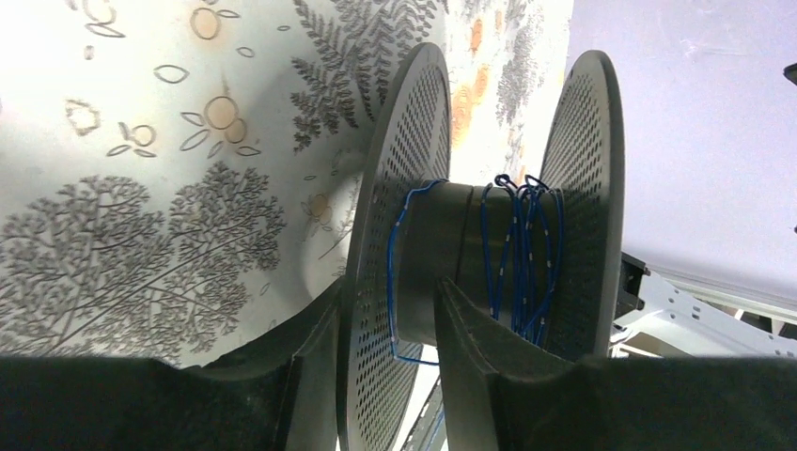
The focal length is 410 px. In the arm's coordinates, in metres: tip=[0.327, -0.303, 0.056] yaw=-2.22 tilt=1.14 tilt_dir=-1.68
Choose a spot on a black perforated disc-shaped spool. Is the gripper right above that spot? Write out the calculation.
Black perforated disc-shaped spool: at (411, 147)
Spot straight below the gripper: (394, 280)
Gap right in the image ≈ 0.030 m
Gap up in the image ≈ 0.043 m
Image right, in the arm's axes = (cos(yaw), sin(yaw)) = (cos(-2.22), sin(-2.22)) = (-0.605, -0.797)
Image up, in the arm's axes = (-sin(yaw), cos(yaw)) = (0.797, -0.605)
Move = gap right * image right + gap up * image up = 0.030 * (-0.605, -0.797) + 0.043 * (0.797, -0.605) = (0.016, -0.050) m
Goal = tip + move = (0.327, -0.303) + (0.016, -0.050) = (0.343, -0.353) m
Length of the move = sqrt(0.016^2 + (-0.050)^2) = 0.052 m
Lined up (within 0.02 m)? 0.052 >= 0.02, so no
